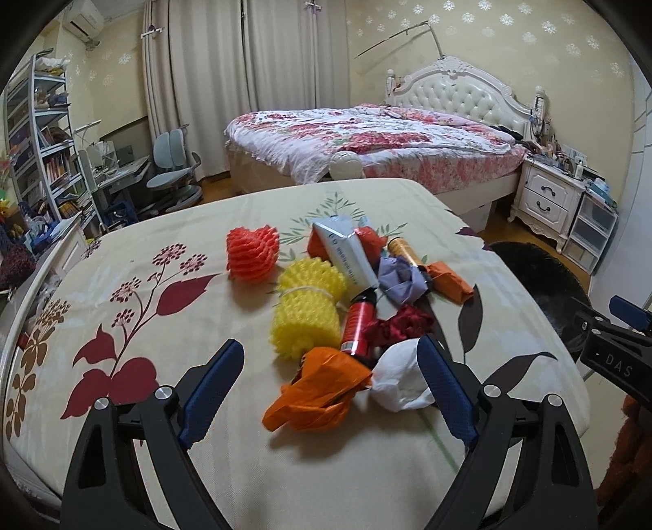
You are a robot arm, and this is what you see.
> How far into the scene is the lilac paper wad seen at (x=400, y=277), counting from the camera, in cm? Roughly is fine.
22 cm
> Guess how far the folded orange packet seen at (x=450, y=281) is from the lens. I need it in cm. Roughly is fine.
22 cm
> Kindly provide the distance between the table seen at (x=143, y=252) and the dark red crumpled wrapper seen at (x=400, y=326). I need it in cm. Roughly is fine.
39 cm
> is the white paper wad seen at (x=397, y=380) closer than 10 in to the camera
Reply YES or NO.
YES
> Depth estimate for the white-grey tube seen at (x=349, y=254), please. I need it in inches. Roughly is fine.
8 in
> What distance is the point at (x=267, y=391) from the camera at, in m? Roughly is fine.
0.16 m
